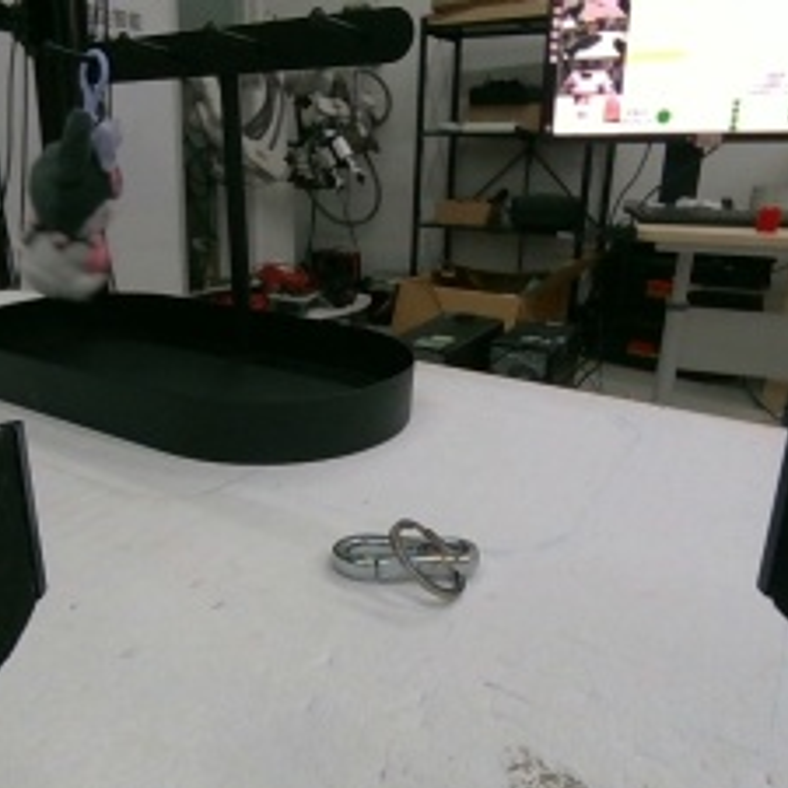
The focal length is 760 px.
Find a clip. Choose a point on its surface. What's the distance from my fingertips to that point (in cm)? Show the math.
Where the fingertips would meet: pixel (378, 477), depth: about 11.2 cm
Clip: pixel (397, 555), depth: about 25.4 cm
Forward = object depth - fingertip depth = 25.4 - 11.2 = 14.2 cm
Right of the fingertips: about 1.8 cm
Down from the fingertips: about 3.6 cm
Distance = sqrt(forward^2 + right^2 + down^2) = sqrt(14.2^2 + 1.8^2 + 3.6^2) = 14.8 cm
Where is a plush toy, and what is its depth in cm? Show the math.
Position in the image: (75, 173)
Opposite edges: (61, 294), (84, 113)
Size in the image = sqrt((84 - 61)^2 + (294 - 113)^2) = 182 px
True size: about 11.4 cm
Depth = focal length * true size / size in the image = 760 * 11.4 / 182 = 47.6 cm
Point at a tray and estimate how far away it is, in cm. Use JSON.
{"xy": [232, 376], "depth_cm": 46.6}
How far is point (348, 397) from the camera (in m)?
0.34
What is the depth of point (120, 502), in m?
0.31
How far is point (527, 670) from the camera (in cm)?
21.2
